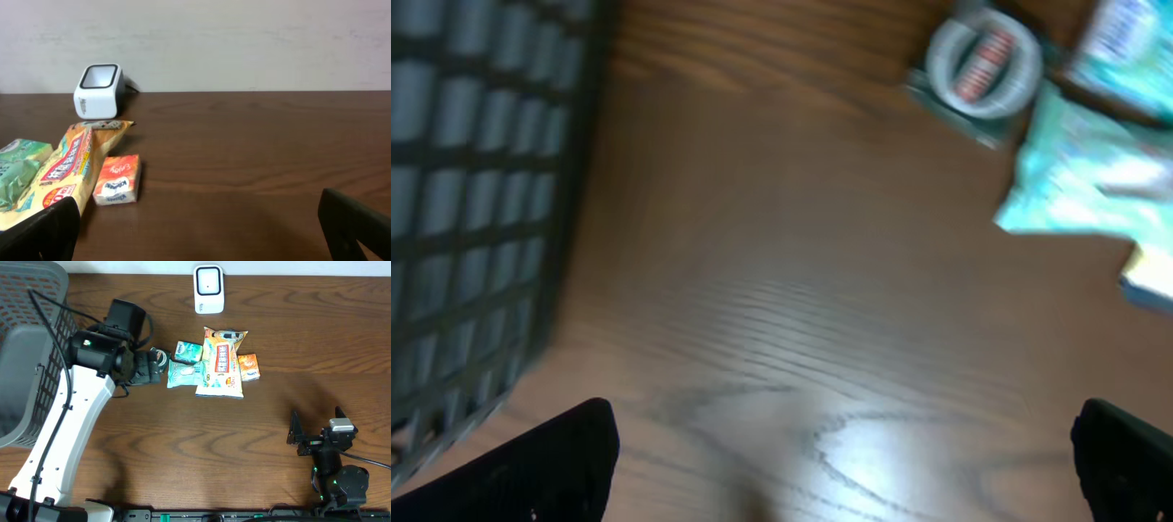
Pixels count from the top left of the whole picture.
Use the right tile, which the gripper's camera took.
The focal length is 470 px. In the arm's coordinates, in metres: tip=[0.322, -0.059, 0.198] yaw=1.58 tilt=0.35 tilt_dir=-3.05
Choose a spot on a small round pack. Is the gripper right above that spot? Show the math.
Small round pack: pixel (985, 61)
Going straight down, the gripper lands at: (849, 280)
Offset right in the image ≈ 0.074 m
Offset up in the image ≈ 0.126 m
Image right, in the arm's axes = (cos(yaw), sin(yaw)) = (cos(1.58), sin(1.58)) = (-0.009, 1.000)
Image up, in the arm's axes = (-sin(yaw), cos(yaw)) = (-1.000, -0.009)
Move = offset right * image right + offset up * image up = 0.074 * (-0.009, 1.000) + 0.126 * (-1.000, -0.009) = (-0.127, 0.073) m
Target = tip + move = (0.322, -0.059) + (-0.127, 0.073) = (0.195, 0.014) m
Length of the move = sqrt((-0.127)^2 + 0.073^2) = 0.146 m
Lined up (within 0.02 m)? 0.146 >= 0.02, so no
